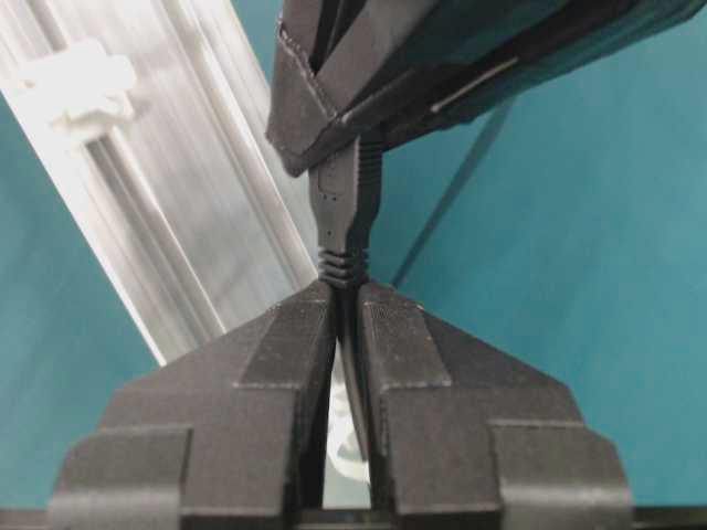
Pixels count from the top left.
Please tell me the depth of the spot at pixel <227, 57> as seen from the camera.
a: 0.096 m
b: 0.188 m
c: 0.367 m
=> b
Please tell me the depth of the spot at pixel <530, 362> as seen from the camera.
a: 0.875 m
b: 0.494 m
c: 0.278 m
d: 1.553 m
=> c
Please tell me the depth of the spot at pixel <569, 448> as seen from the camera.
a: 0.039 m
b: 0.079 m
=> b
